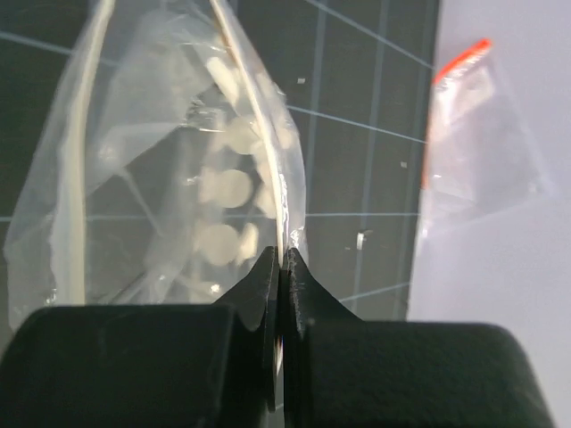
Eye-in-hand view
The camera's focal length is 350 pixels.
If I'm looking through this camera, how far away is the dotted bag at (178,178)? The dotted bag at (178,178) sits about 11.0 in away.
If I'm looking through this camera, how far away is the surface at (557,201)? The surface at (557,201) sits about 18.3 in away.
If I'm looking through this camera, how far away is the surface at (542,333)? The surface at (542,333) sits about 18.9 in away.
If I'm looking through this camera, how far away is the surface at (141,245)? The surface at (141,245) sits about 10.7 in away.
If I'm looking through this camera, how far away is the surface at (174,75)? The surface at (174,75) sits about 10.6 in away.
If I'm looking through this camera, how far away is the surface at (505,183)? The surface at (505,183) sits about 20.1 in away.
